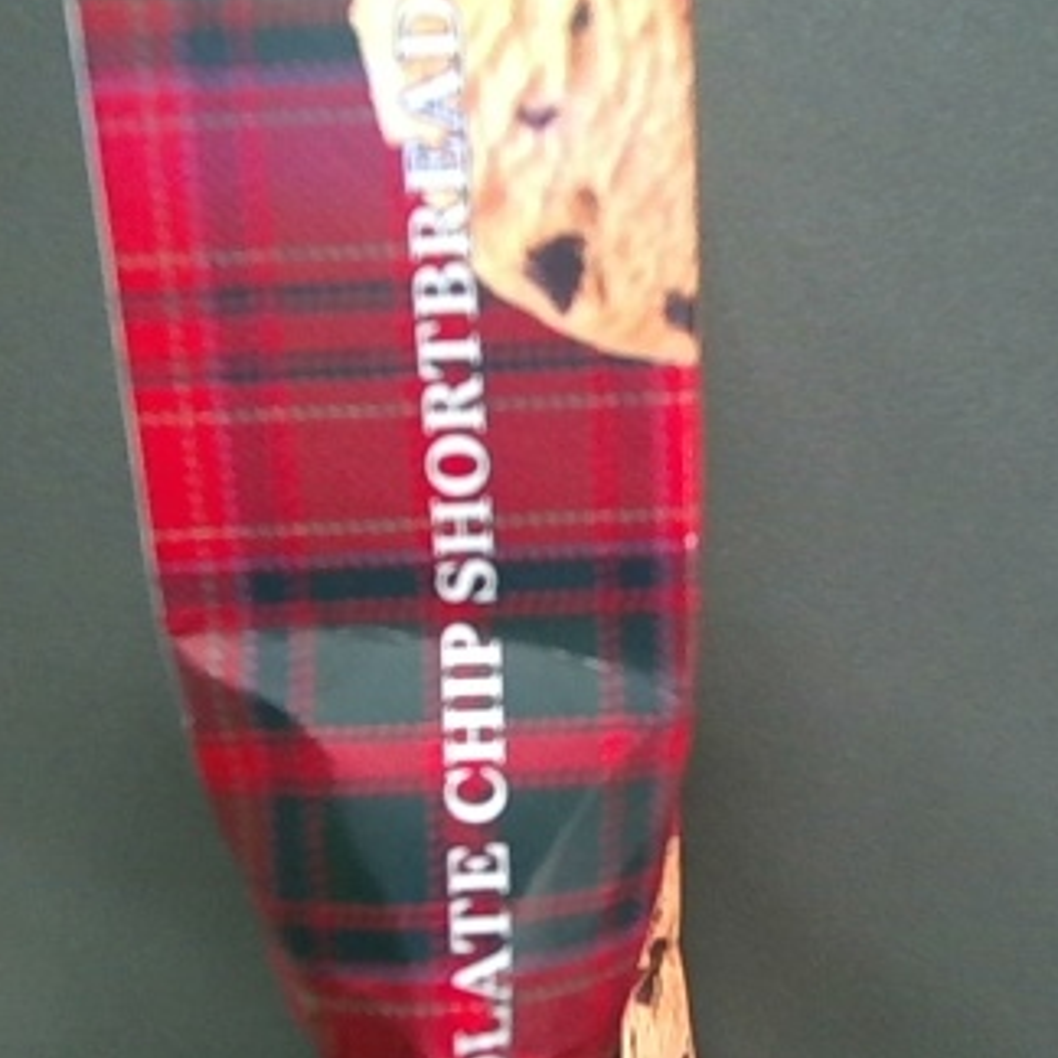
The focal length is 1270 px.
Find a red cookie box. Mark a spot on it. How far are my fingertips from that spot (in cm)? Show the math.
Where the fingertips would meet: pixel (513, 1050), depth ≈ 16.3 cm
Red cookie box: pixel (426, 560), depth ≈ 8.3 cm
Forward = object depth - fingertip depth = 8.3 - 16.3 = -8.0 cm
Right of the fingertips ≈ 0.0 cm
Down from the fingertips ≈ -5.8 cm
Distance = sqrt(forward^2 + right^2 + down^2) = sqrt((-8.0)^2 + 0.0^2 + (-5.8)^2) = 9.9 cm
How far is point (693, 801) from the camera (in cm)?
18.0
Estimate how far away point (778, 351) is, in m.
0.165
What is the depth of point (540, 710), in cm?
8.5
